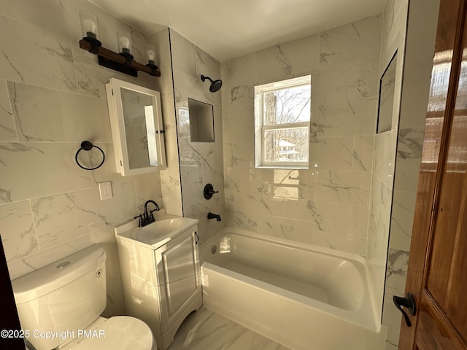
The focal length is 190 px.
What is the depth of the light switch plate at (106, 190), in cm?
138.0
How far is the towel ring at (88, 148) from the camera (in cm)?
124.4
